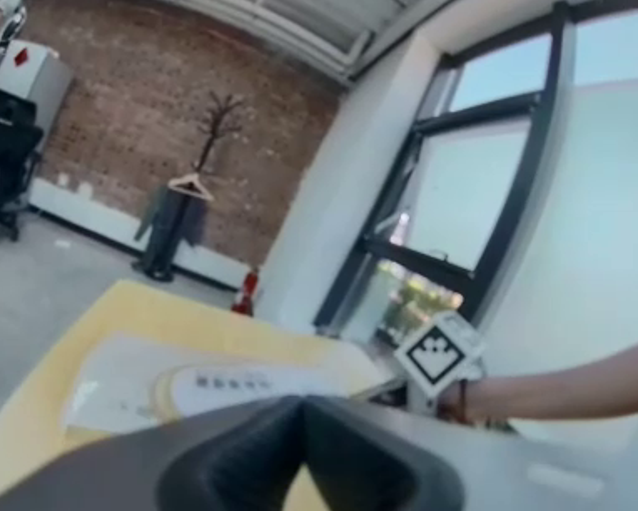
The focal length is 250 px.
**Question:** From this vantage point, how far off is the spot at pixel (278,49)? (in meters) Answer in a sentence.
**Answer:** From the viewpoint of this photo, the spot at pixel (278,49) is 2.23 meters away.

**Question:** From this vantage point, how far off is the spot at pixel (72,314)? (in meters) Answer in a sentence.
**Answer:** From the lens, the spot at pixel (72,314) is about 1.07 meters away.

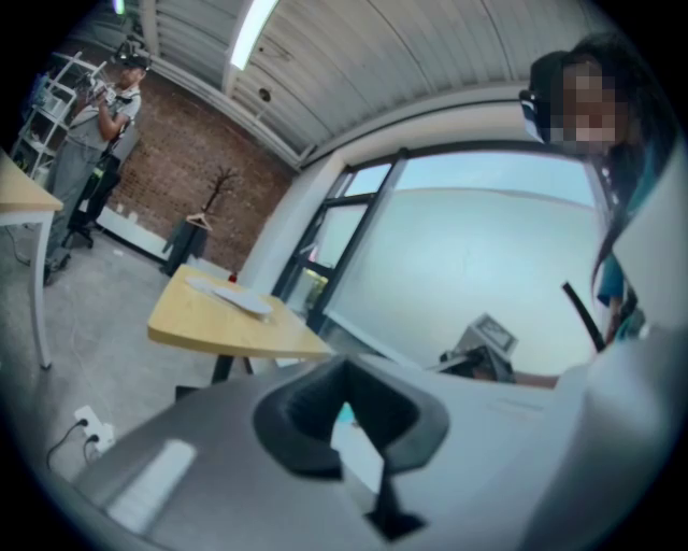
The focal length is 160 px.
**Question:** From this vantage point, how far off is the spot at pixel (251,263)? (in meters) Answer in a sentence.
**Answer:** From the viewpoint of this photo, the spot at pixel (251,263) is 2.29 meters away.

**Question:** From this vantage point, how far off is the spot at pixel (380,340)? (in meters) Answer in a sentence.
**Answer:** From the lens, the spot at pixel (380,340) is about 1.03 meters away.

